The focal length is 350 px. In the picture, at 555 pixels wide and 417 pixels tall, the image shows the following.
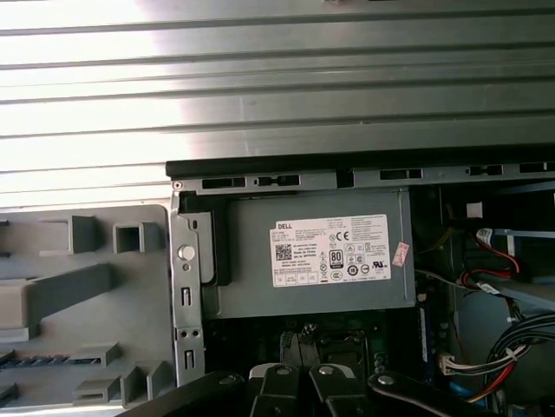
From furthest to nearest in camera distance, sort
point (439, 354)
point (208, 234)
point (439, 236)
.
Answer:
1. point (439, 236)
2. point (439, 354)
3. point (208, 234)

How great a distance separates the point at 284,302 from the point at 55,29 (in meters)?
0.40

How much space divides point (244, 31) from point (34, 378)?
0.44 m

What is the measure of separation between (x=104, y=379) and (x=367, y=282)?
31.1 centimetres

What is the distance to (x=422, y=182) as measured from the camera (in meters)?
0.22

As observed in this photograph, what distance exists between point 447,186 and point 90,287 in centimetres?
32.6

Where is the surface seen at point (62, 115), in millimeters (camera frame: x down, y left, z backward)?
(-109, 240, -382)

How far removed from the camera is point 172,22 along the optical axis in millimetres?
386

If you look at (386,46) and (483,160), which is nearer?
(483,160)

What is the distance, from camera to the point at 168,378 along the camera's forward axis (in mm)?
369

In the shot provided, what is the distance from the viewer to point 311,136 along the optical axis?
1.265ft

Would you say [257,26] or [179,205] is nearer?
[179,205]

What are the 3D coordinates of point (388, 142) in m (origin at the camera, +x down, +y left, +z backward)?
(-0.079, -0.126, -0.387)

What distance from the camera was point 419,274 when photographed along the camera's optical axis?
1.200 feet

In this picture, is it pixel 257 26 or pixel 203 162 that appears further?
pixel 257 26

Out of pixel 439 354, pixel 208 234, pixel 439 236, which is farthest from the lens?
pixel 439 236

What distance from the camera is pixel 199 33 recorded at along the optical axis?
387 mm

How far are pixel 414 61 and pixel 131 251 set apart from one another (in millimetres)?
382

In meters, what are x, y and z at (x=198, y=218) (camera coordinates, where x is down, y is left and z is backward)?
(0.003, 0.048, -0.210)

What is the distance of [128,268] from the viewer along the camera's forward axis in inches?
14.66

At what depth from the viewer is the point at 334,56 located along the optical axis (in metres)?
0.39

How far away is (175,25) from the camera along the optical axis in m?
0.39

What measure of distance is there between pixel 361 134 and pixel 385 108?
41mm
